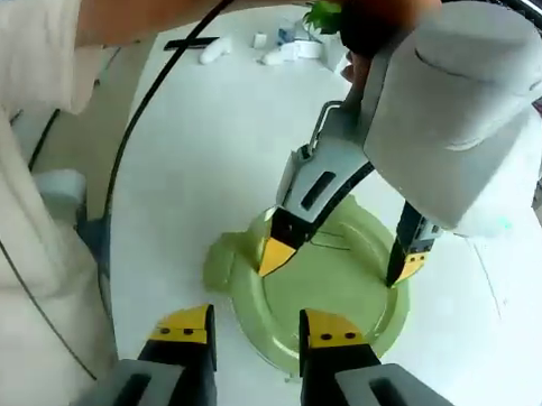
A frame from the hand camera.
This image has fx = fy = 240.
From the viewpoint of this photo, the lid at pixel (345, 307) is 177 millimeters away.
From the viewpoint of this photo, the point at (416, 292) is 266 millimeters away.
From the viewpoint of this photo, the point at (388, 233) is 217 millimeters away.
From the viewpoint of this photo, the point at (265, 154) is 355 millimeters away.
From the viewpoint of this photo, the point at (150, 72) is 459 millimeters away.
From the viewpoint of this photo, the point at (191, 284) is 234 millimeters away.
